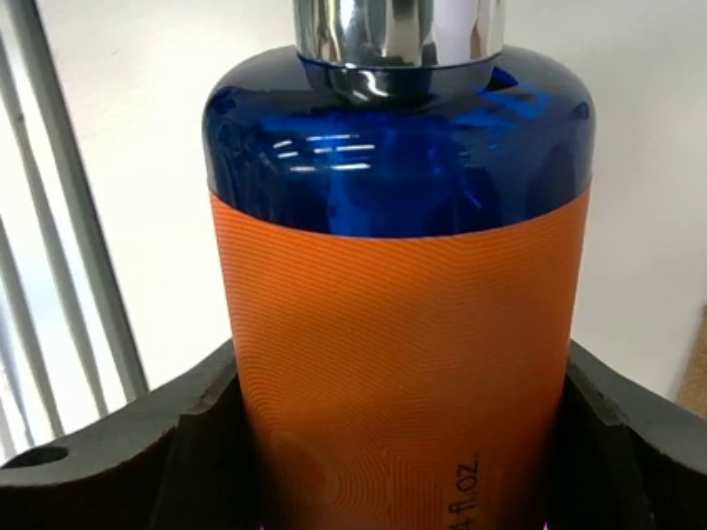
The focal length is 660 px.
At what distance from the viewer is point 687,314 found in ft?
1.04

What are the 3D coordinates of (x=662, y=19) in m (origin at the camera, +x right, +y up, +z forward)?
(0.154, 0.123, 0.310)

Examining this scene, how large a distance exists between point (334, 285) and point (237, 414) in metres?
0.04

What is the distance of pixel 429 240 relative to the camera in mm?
77

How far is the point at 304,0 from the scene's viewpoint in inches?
3.33

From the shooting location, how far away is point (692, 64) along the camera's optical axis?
1.012 ft

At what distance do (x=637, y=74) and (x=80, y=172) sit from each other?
300 mm

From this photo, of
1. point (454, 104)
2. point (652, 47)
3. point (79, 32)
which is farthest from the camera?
point (79, 32)

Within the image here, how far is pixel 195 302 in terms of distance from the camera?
0.36 metres

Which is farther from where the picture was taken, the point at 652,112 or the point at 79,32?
the point at 79,32

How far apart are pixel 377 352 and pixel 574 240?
3.2 centimetres

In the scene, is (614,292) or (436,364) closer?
(436,364)

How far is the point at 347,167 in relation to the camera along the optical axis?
0.249 feet

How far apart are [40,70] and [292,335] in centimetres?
34.4

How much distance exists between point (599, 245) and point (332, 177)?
0.28 meters

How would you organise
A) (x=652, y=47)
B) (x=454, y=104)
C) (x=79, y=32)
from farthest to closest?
(x=79, y=32), (x=652, y=47), (x=454, y=104)

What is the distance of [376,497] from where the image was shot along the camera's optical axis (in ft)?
0.31

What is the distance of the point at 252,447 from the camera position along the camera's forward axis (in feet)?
0.37

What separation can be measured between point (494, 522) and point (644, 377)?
0.25 m

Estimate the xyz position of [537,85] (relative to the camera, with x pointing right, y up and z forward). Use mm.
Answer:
(24, 24, 83)

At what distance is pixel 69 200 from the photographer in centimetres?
37.0

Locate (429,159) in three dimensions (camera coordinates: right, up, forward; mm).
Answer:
(9, 12, 75)

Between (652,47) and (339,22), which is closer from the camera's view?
(339,22)
